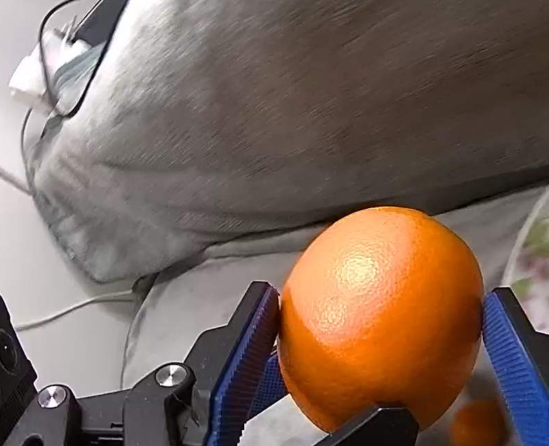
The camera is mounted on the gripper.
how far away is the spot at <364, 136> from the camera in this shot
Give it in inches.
roughly 7.1 inches
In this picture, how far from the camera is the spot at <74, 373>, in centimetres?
roughly 47.5 centimetres
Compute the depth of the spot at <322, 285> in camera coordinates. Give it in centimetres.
roughly 11.2 centimetres
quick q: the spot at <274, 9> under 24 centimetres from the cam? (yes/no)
yes
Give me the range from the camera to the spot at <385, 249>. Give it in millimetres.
roughly 108 millimetres
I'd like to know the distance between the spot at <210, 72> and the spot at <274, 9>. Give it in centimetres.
roughly 4.6 centimetres
